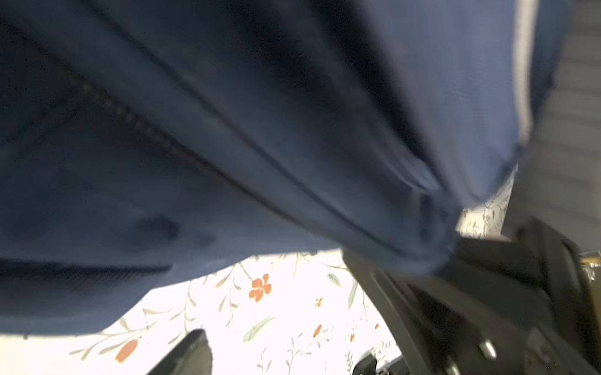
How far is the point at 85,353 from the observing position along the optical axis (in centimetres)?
19.3

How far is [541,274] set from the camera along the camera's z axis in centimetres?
14.0

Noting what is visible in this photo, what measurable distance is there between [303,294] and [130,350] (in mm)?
119

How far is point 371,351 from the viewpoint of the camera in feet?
1.314

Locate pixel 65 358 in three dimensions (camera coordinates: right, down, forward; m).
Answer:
(-0.097, 0.065, 0.188)

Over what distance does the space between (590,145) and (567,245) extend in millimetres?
638

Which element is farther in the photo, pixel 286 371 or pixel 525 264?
pixel 286 371

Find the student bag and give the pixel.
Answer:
(180, 34)

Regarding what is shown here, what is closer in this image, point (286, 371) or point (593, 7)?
point (286, 371)

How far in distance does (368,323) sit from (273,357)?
0.406 feet

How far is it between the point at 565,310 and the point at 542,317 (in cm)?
1.5

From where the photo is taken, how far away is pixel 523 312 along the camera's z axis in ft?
0.417

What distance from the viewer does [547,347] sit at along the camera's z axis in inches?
2.99

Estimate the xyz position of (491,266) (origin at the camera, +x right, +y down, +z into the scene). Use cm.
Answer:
(7.7, 3.0, 14.3)

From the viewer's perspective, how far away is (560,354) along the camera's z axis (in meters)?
0.073

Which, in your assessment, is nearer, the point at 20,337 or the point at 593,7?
the point at 20,337

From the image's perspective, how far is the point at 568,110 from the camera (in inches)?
25.43

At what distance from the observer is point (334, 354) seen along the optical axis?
13.79 inches
